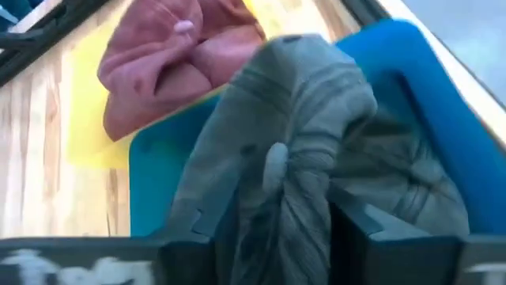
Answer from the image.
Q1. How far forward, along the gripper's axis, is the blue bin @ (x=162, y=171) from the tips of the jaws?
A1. 13.3 centimeters

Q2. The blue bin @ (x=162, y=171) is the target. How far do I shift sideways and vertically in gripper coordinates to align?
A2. left 10.0 centimeters, then down 6.0 centimeters

